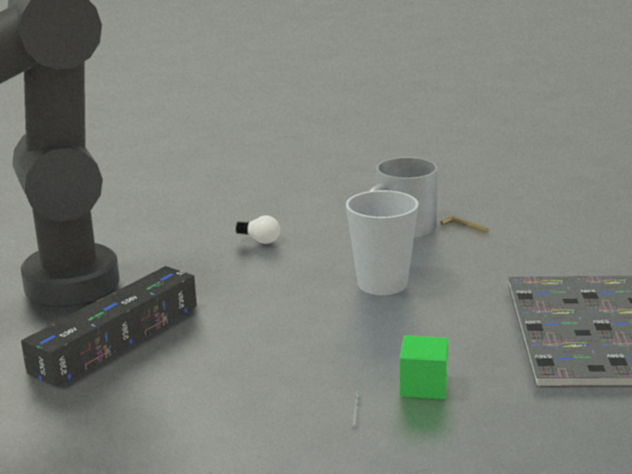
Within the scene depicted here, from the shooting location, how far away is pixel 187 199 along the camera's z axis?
1.501m

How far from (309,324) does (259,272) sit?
14.4cm

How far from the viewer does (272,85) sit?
2.016 m

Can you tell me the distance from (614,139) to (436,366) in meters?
0.813

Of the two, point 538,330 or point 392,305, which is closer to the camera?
point 538,330

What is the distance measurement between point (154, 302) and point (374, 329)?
0.776ft

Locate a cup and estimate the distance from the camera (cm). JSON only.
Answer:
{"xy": [381, 238], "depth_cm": 117.7}

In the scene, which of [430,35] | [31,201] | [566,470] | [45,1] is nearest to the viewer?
[566,470]

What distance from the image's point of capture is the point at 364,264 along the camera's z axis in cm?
120.3

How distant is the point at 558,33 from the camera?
7.617 ft

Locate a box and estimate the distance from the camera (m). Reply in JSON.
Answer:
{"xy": [107, 325], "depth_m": 1.094}

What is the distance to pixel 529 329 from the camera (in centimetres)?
110.9

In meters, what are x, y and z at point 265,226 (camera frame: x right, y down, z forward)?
(-0.063, -0.013, 1.334)

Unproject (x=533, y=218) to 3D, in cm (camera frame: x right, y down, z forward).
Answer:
(28.5, -2.4, 140.2)

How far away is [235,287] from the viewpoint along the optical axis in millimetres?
1245

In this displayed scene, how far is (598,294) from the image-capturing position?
1.177 meters

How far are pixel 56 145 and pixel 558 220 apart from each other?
2.122 ft

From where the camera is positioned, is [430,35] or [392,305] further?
[430,35]

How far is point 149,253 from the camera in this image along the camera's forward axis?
4.387ft
